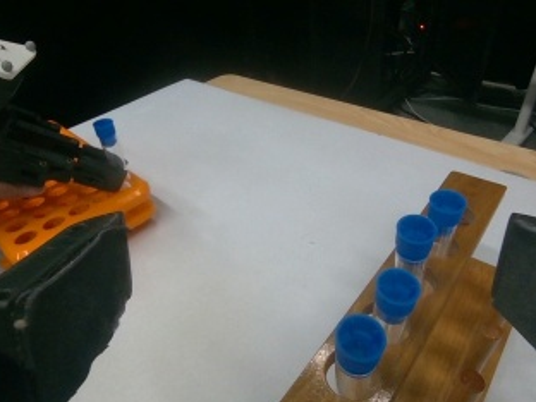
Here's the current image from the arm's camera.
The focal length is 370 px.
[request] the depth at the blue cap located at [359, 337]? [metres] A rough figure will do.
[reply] 0.12m
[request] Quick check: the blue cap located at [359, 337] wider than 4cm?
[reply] No
